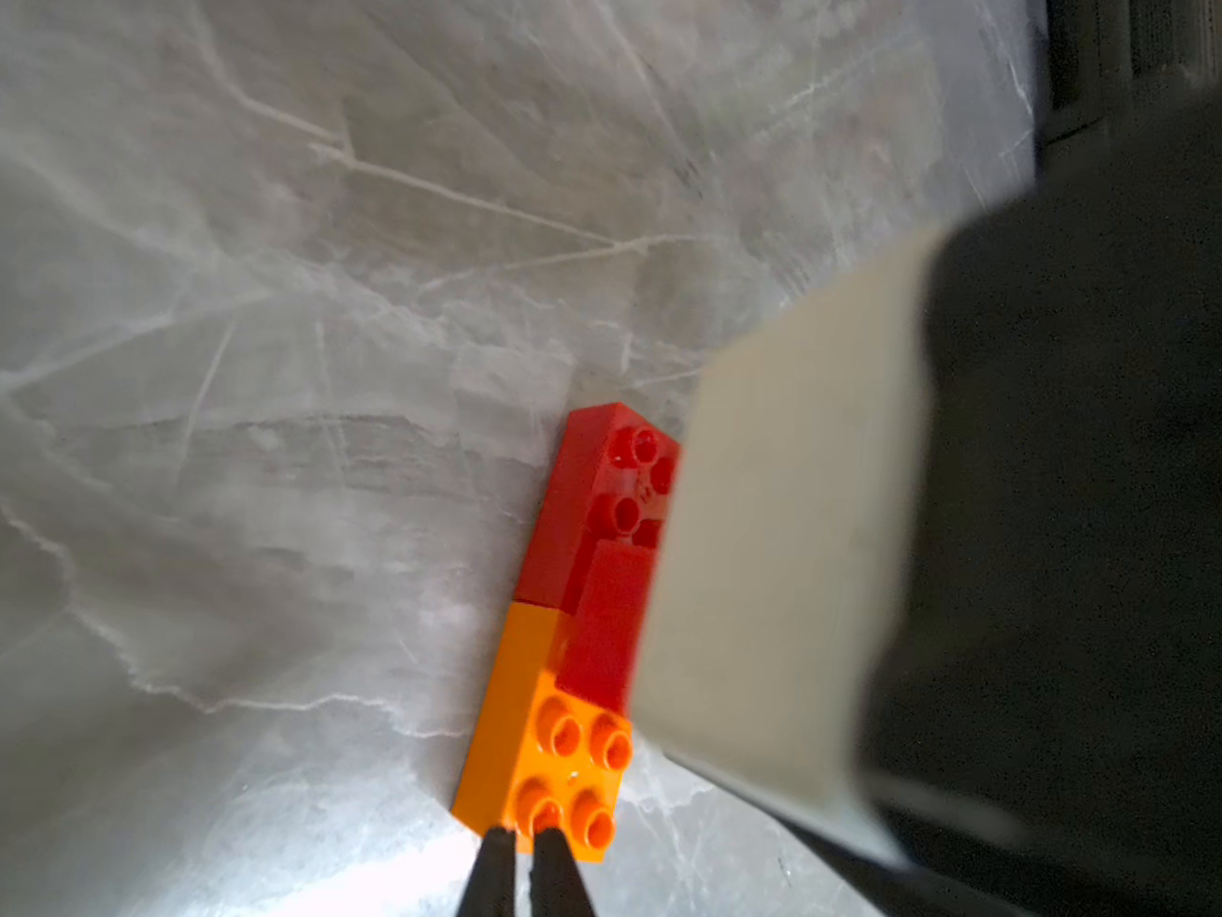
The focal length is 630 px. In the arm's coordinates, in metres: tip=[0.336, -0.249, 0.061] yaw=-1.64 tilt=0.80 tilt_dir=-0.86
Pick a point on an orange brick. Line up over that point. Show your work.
Orange brick: pixel (547, 763)
Going straight down, the gripper lands at: (383, 778)
Error right in the picture ≈ 0.029 m
Error up in the picture ≈ 0.002 m
Picture right, in the arm's axes = (cos(yaw), sin(yaw)) = (cos(-1.64), sin(-1.64)) = (-0.069, -0.998)
Picture up, in the arm's axes = (-sin(yaw), cos(yaw)) = (0.998, -0.069)
Move = error right × picture right + error up × picture up = 0.029 × (-0.069, -0.998) + 0.002 × (0.998, -0.069) = (0.000, -0.029) m
New position = tip + move = (0.336, -0.249) + (0.000, -0.029) = (0.336, -0.278) m
Distance to move = √(0.000² + (-0.029)²) = 0.029 m
Lined up already (within 0.02 m)? 0.029 ≥ 0.02, so no
